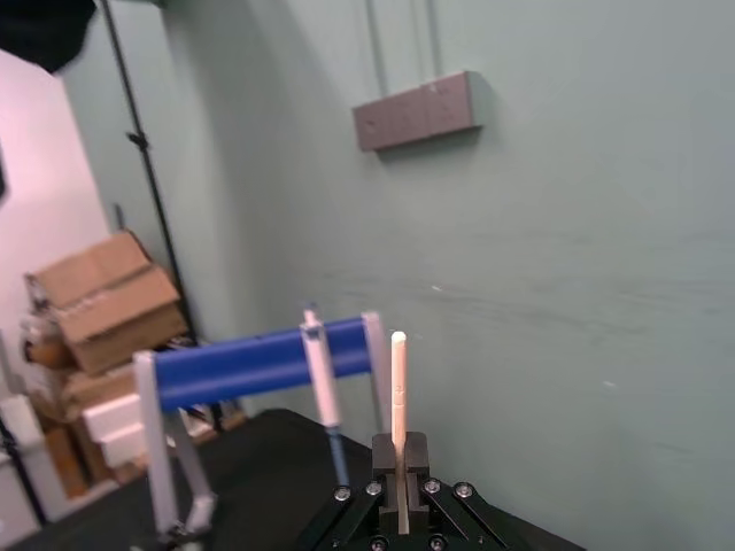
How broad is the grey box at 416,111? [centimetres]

I'd estimate 9.0 centimetres.

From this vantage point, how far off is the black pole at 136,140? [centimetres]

Looks like 103.9 centimetres.

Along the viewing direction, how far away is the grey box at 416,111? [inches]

30.9 inches or so.

